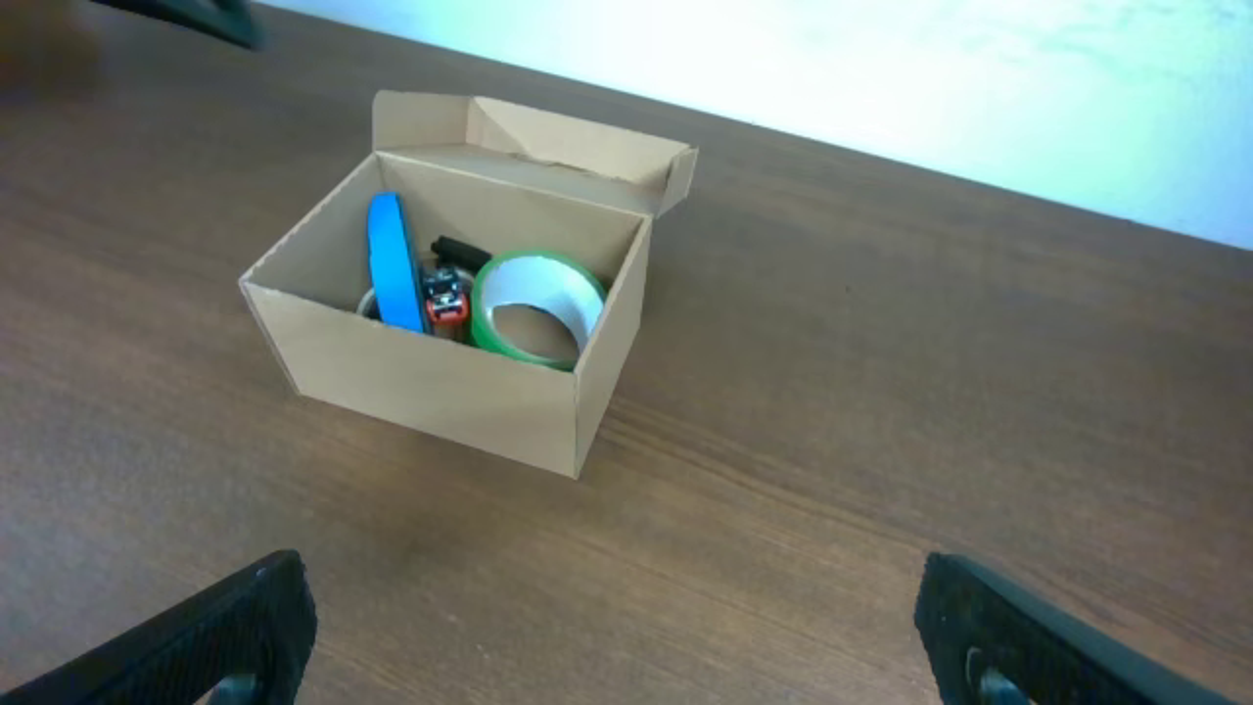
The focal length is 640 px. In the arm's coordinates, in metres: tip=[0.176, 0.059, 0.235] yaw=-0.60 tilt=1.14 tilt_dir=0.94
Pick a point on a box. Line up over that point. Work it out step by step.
Box: at (515, 177)
Going straight down, the gripper lands: below the picture
Gap right in the picture ≈ -0.064 m
Gap up in the picture ≈ 0.337 m
Picture right, in the arm's axes = (cos(yaw), sin(yaw)) = (cos(-0.60), sin(-0.60)) = (0.825, -0.565)
Picture up, in the arm's axes = (-sin(yaw), cos(yaw)) = (0.565, 0.825)
Move = gap right × picture right + gap up × picture up = -0.064 × (0.825, -0.565) + 0.337 × (0.565, 0.825) = (0.138, 0.314) m
New position = tip + move = (0.176, 0.059) + (0.138, 0.314) = (0.314, 0.373) m
Length of the move = √(0.138² + 0.314²) = 0.343 m
Already lined up (within 0.02 m)? 0.343 ≥ 0.02, so no
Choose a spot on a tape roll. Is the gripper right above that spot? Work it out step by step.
Tape roll: at (533, 277)
Going straight down, the gripper lands: below the picture
Gap right in the picture ≈ -0.047 m
Gap up in the picture ≈ 0.273 m
Picture right, in the arm's axes = (cos(yaw), sin(yaw)) = (cos(-0.60), sin(-0.60)) = (0.825, -0.565)
Picture up, in the arm's axes = (-sin(yaw), cos(yaw)) = (0.565, 0.825)
Move = gap right × picture right + gap up × picture up = -0.047 × (0.825, -0.565) + 0.273 × (0.565, 0.825) = (0.115, 0.252) m
New position = tip + move = (0.176, 0.059) + (0.115, 0.252) = (0.291, 0.311) m
Length of the move = √(0.115² + 0.252²) = 0.277 m
Lined up (within 0.02 m)? 0.277 ≥ 0.02, so no
